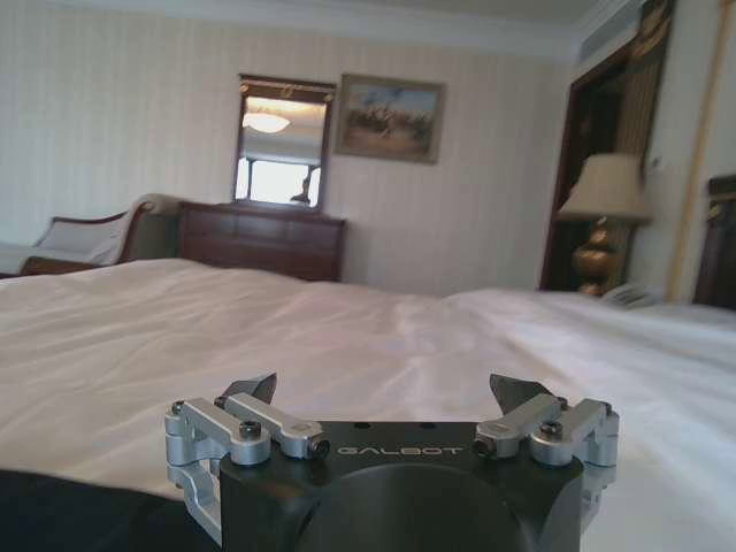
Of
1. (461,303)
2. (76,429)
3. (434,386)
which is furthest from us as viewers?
(461,303)

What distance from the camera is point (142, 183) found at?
3579 mm

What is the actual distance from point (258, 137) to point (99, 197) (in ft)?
4.517

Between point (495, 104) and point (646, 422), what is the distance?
3426mm

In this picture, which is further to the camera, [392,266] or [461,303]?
[392,266]

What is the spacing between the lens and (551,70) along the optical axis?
11.345 feet

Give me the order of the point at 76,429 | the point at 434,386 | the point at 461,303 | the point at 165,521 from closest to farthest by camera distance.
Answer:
the point at 165,521, the point at 76,429, the point at 434,386, the point at 461,303

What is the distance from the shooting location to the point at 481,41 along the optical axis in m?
3.436

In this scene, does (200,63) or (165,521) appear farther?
(200,63)

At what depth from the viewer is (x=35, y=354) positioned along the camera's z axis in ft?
1.846

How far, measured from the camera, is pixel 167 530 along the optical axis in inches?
11.27

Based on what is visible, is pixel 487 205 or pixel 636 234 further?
pixel 487 205

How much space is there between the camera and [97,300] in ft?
2.985

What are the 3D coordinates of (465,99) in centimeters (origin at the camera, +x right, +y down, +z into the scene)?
(79.9, -140.4, 348.9)

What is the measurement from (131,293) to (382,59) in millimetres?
3041

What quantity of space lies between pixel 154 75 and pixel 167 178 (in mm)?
801

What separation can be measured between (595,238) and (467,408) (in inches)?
81.69

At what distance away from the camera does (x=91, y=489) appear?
0.304 metres

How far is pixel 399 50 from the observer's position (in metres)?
3.450

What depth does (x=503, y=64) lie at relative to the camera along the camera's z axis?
11.341 ft

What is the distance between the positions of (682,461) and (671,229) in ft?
6.714

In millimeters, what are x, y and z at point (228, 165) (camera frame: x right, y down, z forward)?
(-1061, -908, 3554)

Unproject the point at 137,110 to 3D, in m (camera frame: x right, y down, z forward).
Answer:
(-1.772, -1.330, 3.518)
